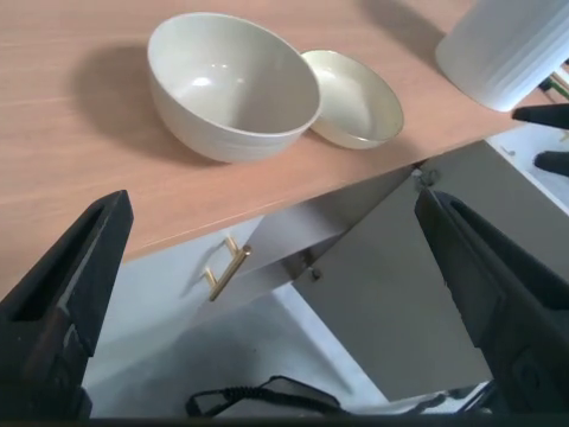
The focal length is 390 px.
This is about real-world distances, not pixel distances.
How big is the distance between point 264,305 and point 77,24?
2.714 ft

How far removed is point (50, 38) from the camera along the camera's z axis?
0.323m

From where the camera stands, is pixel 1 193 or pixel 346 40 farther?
pixel 346 40

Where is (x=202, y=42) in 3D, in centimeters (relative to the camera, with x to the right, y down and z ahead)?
(-7.4, -15.3, 34.2)

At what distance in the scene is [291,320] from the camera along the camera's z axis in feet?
3.472

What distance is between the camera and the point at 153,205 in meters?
0.261

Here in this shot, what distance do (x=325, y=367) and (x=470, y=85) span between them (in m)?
0.769

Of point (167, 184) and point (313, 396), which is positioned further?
point (313, 396)

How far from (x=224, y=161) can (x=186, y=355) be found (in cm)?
73.7

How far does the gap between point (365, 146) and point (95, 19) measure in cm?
29.4

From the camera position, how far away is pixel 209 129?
26.4cm

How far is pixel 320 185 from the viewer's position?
0.346m

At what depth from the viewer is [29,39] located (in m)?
0.312

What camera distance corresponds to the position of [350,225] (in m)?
0.836

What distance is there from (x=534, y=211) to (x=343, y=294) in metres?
0.454

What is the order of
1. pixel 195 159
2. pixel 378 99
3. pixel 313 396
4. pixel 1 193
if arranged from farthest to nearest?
pixel 313 396, pixel 378 99, pixel 195 159, pixel 1 193

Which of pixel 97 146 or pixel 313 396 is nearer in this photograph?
pixel 97 146

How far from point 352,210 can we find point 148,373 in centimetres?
58.3

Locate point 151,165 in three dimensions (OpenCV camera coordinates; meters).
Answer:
(-0.099, -0.036, 0.282)

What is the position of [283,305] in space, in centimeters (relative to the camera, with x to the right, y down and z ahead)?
(-0.3, 25.3, 107.1)

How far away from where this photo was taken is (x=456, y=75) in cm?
60.8

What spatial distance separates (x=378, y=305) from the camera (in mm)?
871

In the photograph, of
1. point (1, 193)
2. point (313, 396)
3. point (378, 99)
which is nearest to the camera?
point (1, 193)
